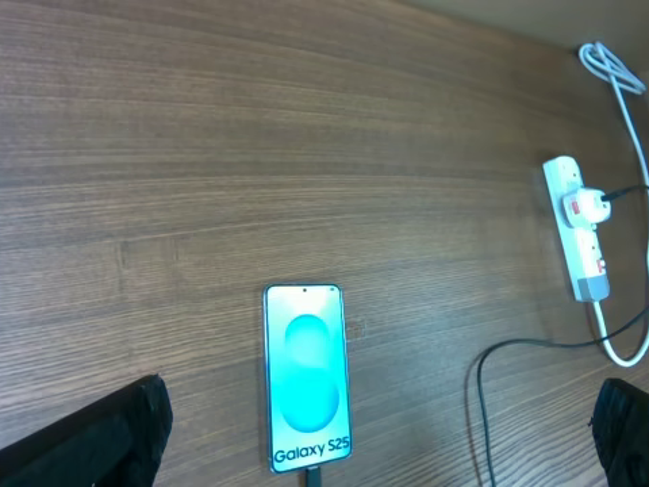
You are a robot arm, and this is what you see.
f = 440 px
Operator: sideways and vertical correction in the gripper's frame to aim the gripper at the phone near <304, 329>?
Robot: 0.070 m to the left; 0.153 m down
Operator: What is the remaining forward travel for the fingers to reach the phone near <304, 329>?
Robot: 0.228 m
